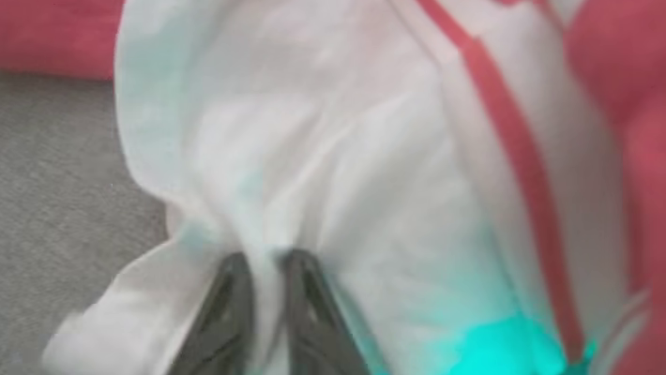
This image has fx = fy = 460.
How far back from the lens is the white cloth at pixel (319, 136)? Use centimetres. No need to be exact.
10

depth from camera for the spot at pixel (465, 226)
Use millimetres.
75

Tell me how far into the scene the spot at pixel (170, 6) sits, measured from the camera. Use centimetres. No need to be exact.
10

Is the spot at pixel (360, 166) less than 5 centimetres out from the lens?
No.

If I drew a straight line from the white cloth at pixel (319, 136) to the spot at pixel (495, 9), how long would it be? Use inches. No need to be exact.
2

